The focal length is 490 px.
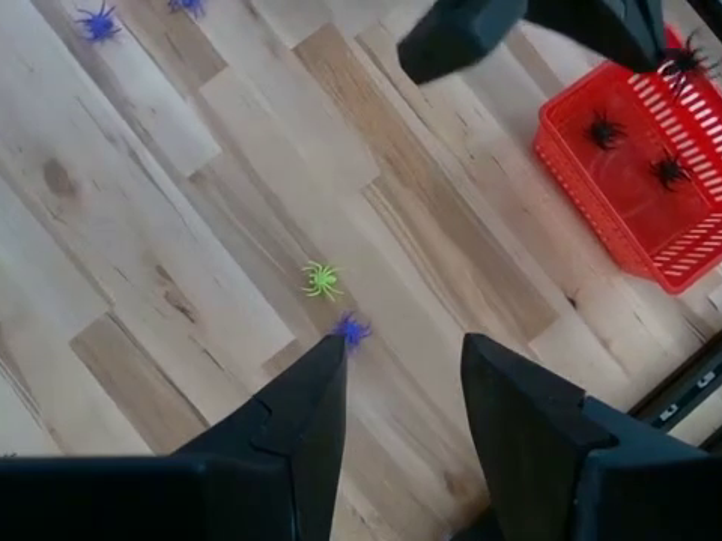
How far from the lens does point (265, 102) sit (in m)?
0.373

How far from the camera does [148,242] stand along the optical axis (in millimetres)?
364

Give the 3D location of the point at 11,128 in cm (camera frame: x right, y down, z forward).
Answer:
(-26.2, -10.7, 36.5)

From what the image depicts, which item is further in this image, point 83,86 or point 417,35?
point 83,86

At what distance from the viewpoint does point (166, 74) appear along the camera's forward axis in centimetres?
37.1

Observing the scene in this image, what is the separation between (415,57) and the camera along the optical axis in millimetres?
195

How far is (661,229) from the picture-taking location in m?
0.374

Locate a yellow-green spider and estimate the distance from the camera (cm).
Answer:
[321, 278], 36.6 cm

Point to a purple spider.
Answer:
(352, 329)

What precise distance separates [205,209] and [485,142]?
0.721 ft

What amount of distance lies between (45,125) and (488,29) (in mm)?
342

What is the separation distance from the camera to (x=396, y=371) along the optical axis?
36.5cm

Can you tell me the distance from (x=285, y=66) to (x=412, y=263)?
18.0 centimetres

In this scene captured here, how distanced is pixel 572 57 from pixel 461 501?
1.160 ft

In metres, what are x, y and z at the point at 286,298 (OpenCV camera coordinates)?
(-0.055, 0.021, 0.365)

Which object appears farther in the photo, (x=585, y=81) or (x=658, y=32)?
(x=585, y=81)

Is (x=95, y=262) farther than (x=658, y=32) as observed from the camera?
Yes

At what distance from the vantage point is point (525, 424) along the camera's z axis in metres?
0.074

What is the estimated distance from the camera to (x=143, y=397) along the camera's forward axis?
357mm
